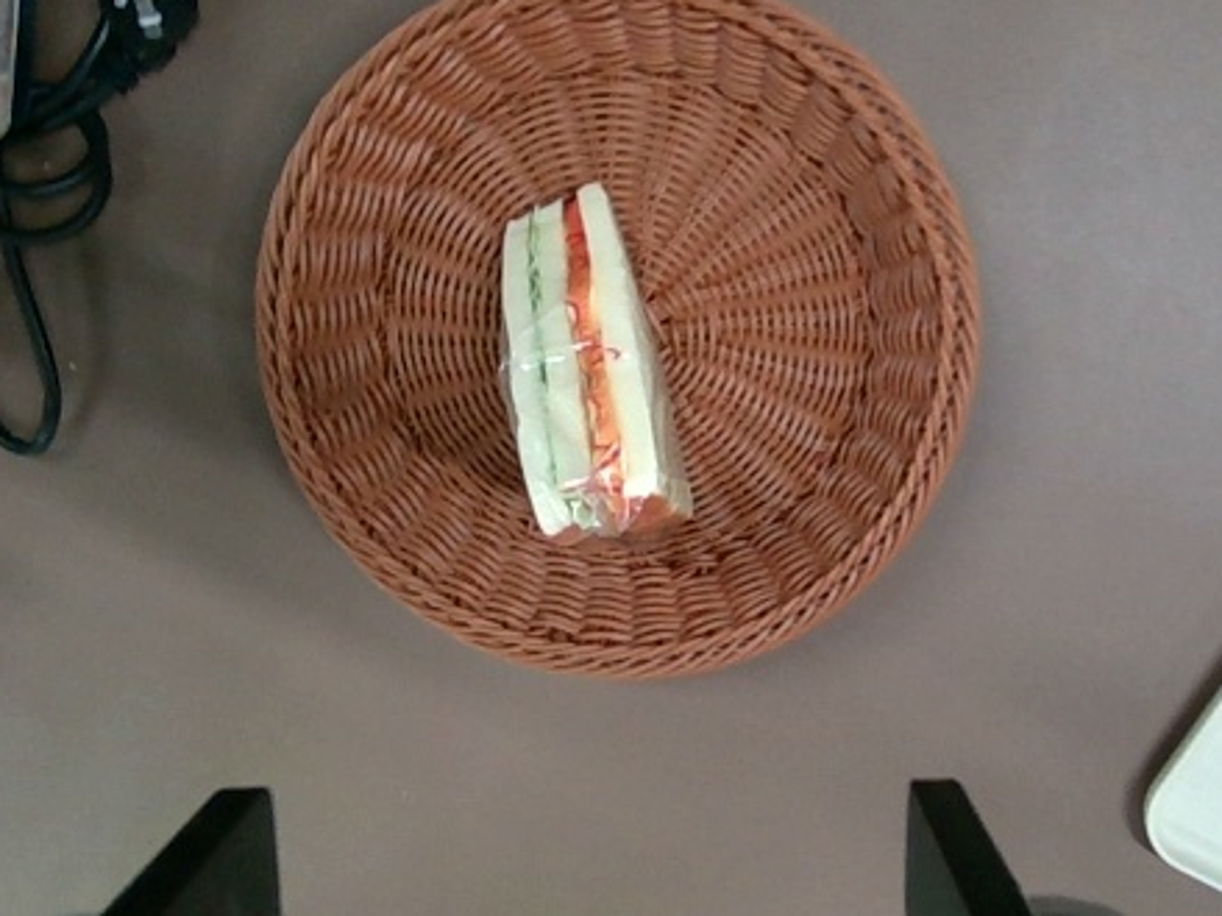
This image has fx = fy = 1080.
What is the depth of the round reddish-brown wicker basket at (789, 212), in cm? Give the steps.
Physical size: about 29.0 cm
Edge pixels: (260, 318), (978, 318)
Size in the image = 978 - 260 = 718 px
Distance = focal length * physical size / size in the image = 1080 * 29.0 / 718 = 43.6 cm
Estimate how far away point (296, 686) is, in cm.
53.4
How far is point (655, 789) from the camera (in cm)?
54.5
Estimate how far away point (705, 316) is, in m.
0.470
